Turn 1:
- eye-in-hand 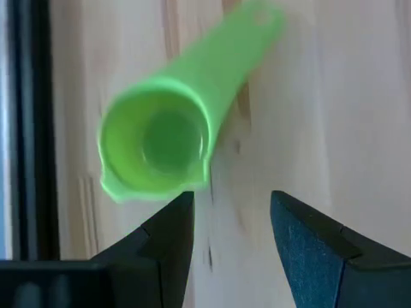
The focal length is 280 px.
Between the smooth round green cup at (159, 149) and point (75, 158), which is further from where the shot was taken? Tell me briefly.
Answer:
point (75, 158)
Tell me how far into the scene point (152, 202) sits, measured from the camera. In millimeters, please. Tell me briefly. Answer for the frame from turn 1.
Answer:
Around 185 mm.
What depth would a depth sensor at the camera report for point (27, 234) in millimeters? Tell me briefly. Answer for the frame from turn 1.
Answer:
Maybe 188 mm.
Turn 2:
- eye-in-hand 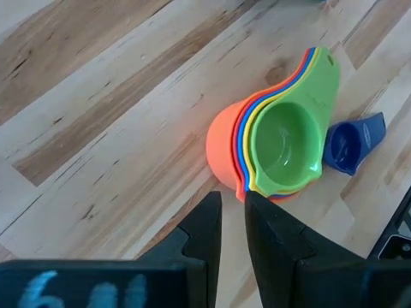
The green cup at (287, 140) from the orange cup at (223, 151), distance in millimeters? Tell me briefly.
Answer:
Somewhere around 55 mm.
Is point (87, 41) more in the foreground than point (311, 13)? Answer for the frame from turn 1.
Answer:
no
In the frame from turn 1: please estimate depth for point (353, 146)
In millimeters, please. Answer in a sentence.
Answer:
It's about 163 mm away.
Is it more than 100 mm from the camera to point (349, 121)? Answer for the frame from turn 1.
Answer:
yes
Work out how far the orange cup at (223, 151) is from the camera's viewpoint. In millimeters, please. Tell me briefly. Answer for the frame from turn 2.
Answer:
Looks like 205 mm.
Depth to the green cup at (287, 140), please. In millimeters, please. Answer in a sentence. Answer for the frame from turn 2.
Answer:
That's 218 mm.
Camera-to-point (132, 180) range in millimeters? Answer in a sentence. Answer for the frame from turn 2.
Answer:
Point (132, 180) sits about 218 mm away.
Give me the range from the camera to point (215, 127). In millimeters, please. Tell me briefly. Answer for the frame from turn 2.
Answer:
Approximately 234 mm.
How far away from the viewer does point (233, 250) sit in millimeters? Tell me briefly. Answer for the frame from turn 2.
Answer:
257 mm from the camera.
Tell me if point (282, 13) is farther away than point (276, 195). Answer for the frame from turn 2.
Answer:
yes
